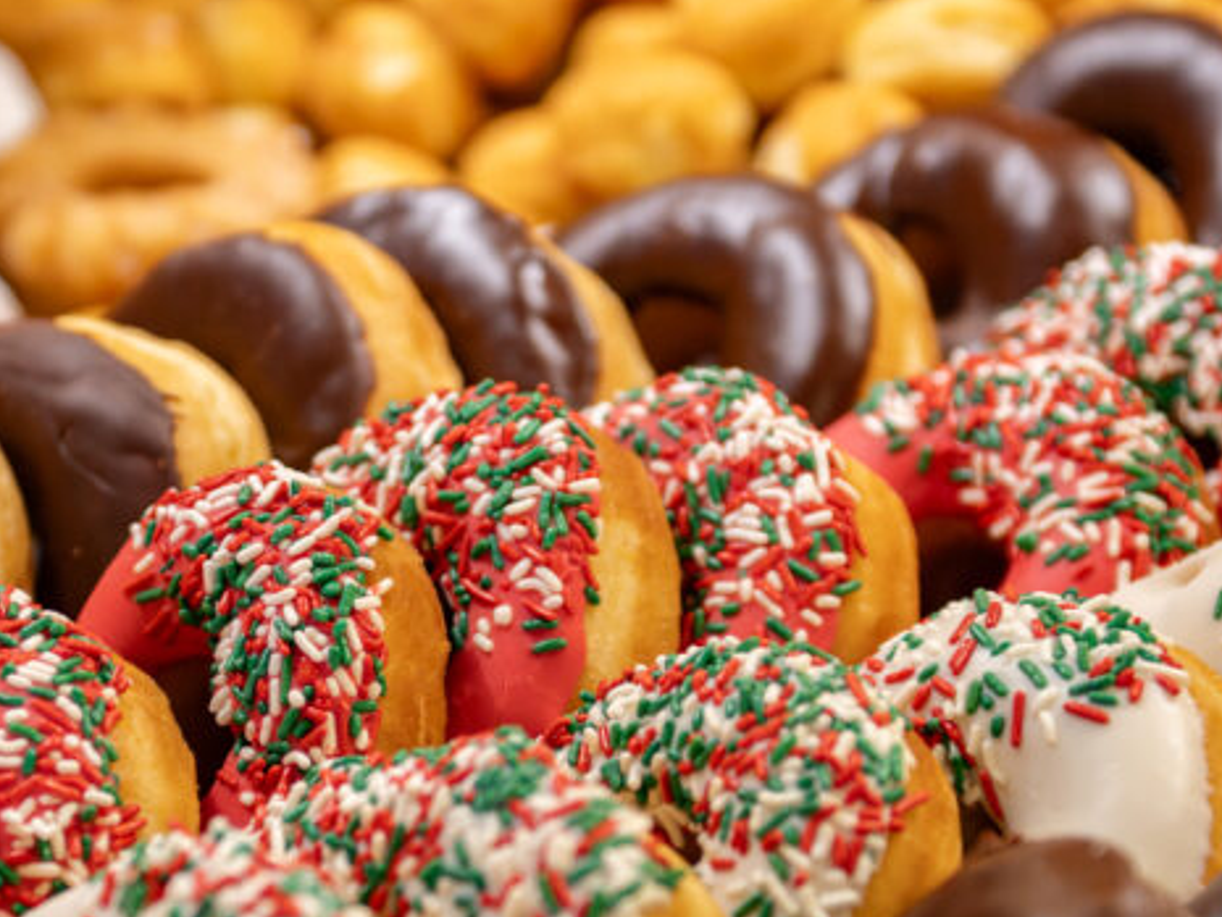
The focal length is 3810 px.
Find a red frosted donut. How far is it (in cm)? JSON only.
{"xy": [1034, 474], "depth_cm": 76.4}
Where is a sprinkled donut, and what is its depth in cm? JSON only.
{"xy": [776, 807], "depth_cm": 63.5}
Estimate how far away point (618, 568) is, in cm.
71.2
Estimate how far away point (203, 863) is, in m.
0.616
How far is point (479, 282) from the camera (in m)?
0.816
